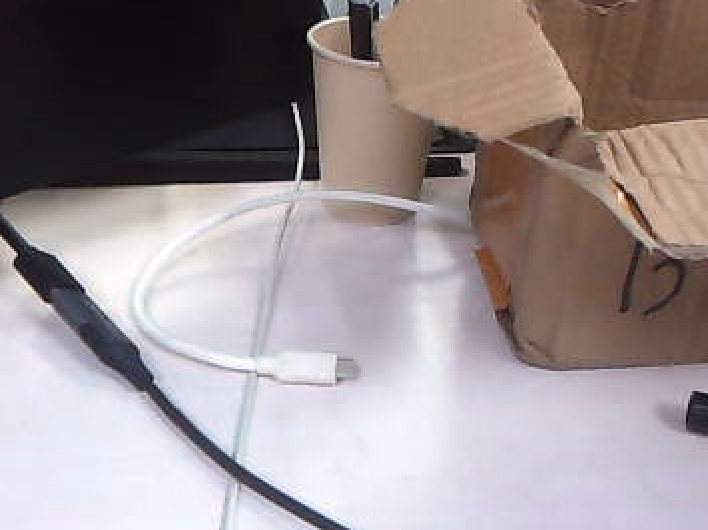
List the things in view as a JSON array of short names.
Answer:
["white cable", "black cable", "thin pale cord", "tan cup", "open brown box", "black cylindrical object", "table"]
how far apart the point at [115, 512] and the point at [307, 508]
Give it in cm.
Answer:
6.4
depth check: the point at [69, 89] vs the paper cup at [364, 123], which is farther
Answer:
paper cup at [364, 123]
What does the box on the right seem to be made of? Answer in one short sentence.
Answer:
It seems to be made of corrugated cardboard.
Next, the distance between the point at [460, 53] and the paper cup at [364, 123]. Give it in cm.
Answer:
12.5
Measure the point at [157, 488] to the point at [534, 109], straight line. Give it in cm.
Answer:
18.1
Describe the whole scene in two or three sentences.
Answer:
A pale tabletop holds a white cable with a metal-tipped plug, a black cable with a thick joined section, and a tan cup with dark items in it. An open brown box with handwriting on its side stands on the right. A large dark surface fills the upper left of the background.
